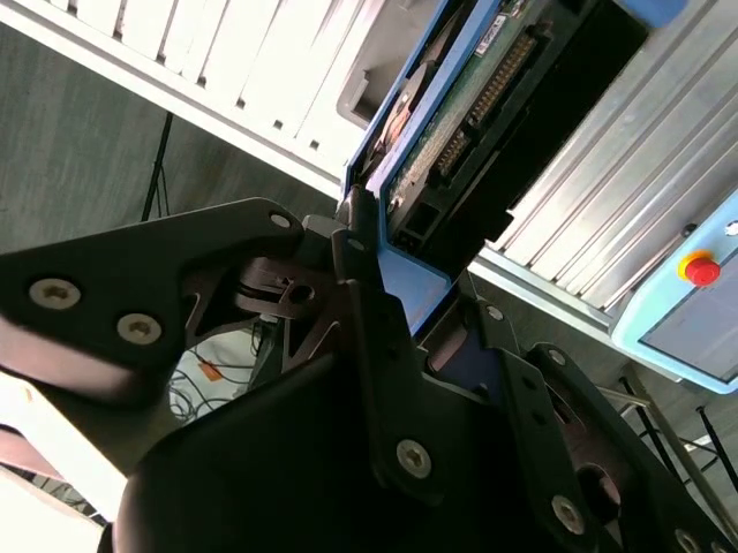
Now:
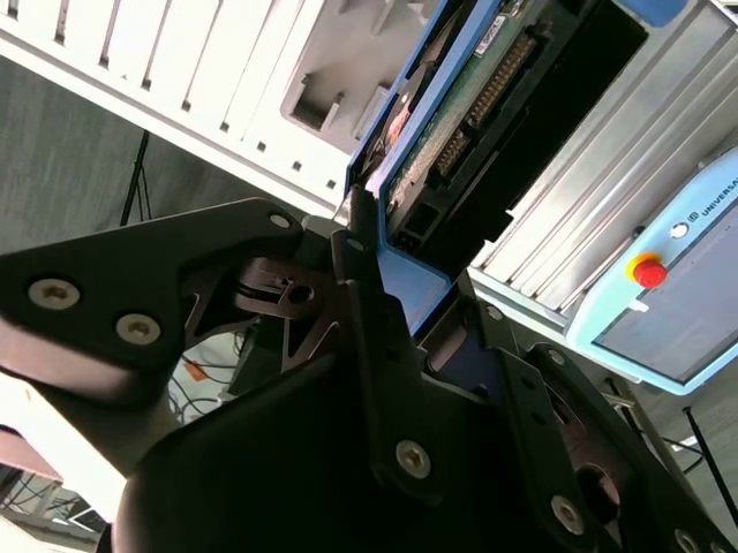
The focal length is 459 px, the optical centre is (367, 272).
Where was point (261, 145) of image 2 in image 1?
[314, 143]
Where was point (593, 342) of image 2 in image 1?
[639, 341]
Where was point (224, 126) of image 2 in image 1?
[277, 123]
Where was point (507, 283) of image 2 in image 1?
[553, 282]
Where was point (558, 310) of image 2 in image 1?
[602, 309]
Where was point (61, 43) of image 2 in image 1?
[119, 39]
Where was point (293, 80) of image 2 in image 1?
[350, 77]
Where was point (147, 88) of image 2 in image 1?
[202, 85]
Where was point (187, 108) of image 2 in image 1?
[241, 106]
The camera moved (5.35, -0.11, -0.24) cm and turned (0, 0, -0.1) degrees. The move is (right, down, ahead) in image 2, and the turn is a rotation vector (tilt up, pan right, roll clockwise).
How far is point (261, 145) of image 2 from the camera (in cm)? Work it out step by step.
In image 1: (314, 143)
Lens distortion: small
Corrected for the turn = (314, 143) rotated by (0, 0, 0.1) degrees = (314, 143)
Shift in x = 314 - 261 = 53 px
Pixels from centre = 314 - 367 = -53 px
Depth = (focal length * move right - pixels from centre * move ahead) / shift = (459 * 5.35 - (-53) * (-0.24)) / 53 = (2455.65 - 12.72) / 53 = 2442.93 / 53 = 46.1 cm
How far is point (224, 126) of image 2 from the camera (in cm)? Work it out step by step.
In image 1: (277, 123)
Lens distortion: small
Corrected for the turn = (277, 123) rotated by (0, 0, 0.1) degrees = (277, 123)
Shift in x = 277 - 224 = 53 px
Pixels from centre = 277 - 367 = -90 px
Depth = (focal length * move right - pixels from centre * move ahead) / shift = (459 * 5.35 - (-90) * (-0.24)) / 53 = (2455.65 - 21.6) / 53 = 2434.05 / 53 = 45.9 cm
